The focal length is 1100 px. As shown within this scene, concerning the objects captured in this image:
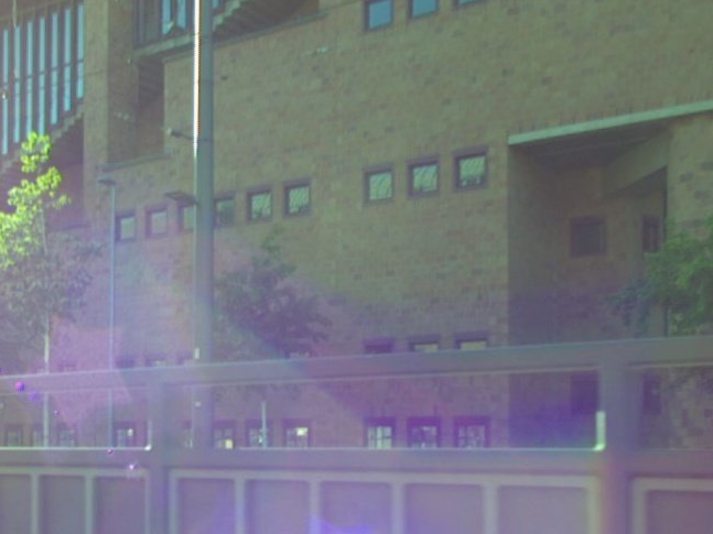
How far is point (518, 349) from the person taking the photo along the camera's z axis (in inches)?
1112

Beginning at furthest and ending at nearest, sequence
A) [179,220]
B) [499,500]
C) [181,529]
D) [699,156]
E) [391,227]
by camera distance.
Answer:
[179,220] > [391,227] > [699,156] > [499,500] > [181,529]

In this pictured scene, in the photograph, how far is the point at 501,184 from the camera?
2841cm

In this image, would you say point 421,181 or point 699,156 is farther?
point 421,181

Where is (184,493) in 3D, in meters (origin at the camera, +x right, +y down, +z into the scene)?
(-2.59, 3.37, 16.74)

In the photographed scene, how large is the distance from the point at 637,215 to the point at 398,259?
6.12 metres

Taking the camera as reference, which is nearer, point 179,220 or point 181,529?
point 181,529

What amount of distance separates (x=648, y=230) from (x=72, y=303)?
62.1 ft

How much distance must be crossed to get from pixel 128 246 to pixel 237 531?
2152cm

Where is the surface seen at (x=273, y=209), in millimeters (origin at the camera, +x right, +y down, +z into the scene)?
(-2332, -1551, 31194)

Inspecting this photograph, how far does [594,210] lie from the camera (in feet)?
102

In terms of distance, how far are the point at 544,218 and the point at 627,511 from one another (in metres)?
17.2

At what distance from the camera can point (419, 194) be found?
29.4 metres

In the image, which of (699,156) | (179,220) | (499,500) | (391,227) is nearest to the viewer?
(499,500)

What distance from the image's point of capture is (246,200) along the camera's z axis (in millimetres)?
31709

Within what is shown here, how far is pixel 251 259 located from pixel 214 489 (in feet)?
51.3

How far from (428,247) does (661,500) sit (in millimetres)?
15571

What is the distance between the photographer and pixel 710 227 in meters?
26.5

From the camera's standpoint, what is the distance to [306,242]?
30.6m

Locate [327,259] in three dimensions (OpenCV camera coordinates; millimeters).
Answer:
(-823, -194, 30278)

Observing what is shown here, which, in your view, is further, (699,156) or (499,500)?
(699,156)

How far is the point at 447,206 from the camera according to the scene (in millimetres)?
28937

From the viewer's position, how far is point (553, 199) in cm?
3133
